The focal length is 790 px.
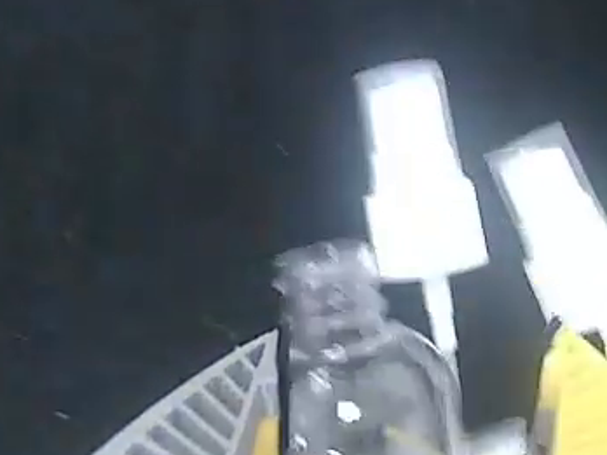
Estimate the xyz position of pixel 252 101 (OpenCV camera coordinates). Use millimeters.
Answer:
(-11, -27, 169)

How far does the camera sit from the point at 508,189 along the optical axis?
180 mm

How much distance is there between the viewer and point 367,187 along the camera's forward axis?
17.6cm

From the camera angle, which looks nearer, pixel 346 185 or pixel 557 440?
pixel 557 440

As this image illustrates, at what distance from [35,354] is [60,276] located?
0.017m

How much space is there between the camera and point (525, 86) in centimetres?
18.0

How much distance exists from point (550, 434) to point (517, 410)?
0.082m

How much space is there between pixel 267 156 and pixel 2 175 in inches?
2.06

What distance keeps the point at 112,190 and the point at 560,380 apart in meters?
0.098

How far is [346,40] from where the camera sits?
6.76 inches

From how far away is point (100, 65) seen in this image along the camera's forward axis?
16.3 cm

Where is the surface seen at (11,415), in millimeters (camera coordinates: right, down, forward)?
(-60, 39, 169)

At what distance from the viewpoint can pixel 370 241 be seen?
0.176 meters

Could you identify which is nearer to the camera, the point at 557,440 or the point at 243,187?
the point at 557,440

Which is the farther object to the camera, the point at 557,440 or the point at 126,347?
the point at 126,347

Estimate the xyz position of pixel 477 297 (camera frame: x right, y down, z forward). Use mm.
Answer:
(40, 16, 181)

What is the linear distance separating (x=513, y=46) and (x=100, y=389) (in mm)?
118

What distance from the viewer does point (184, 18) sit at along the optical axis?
0.543ft

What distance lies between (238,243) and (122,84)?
4.0 centimetres

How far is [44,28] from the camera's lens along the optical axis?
161mm

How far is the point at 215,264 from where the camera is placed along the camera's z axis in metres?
0.171
